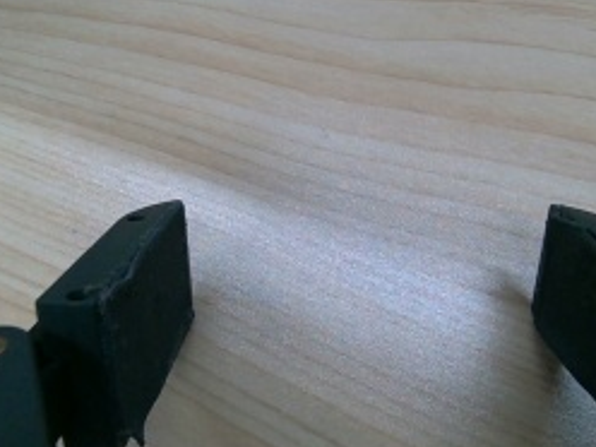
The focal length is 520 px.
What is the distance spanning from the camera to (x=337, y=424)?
9.6cm

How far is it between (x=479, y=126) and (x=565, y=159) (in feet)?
0.072

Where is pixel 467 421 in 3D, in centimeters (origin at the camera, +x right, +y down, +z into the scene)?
(3.2, 3.7, 9.6)

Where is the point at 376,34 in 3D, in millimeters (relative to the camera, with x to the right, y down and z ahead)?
(21, -52, 142)

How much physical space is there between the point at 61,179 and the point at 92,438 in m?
0.073

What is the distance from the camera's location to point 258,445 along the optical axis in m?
0.095

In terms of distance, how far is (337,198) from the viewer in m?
0.118

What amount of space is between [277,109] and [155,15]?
0.048 metres

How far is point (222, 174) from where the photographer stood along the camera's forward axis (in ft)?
0.401

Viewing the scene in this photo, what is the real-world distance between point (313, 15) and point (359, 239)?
0.230ft

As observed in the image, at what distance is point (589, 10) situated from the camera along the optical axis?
0.145 meters

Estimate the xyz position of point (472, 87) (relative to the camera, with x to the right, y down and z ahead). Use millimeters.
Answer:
(45, -35, 132)

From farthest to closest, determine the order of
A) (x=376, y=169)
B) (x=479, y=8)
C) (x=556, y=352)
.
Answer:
(x=479, y=8) > (x=376, y=169) > (x=556, y=352)

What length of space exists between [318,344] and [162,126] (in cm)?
6.6

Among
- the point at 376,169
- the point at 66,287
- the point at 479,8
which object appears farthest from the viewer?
the point at 479,8

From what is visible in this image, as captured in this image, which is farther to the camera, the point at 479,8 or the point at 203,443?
the point at 479,8

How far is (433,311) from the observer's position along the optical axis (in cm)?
10.6

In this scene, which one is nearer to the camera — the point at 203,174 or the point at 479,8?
the point at 203,174

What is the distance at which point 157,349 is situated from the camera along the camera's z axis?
0.252 feet

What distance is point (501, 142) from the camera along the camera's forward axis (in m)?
0.124

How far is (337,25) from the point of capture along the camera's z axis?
0.144m

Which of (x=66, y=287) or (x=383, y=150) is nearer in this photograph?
(x=66, y=287)
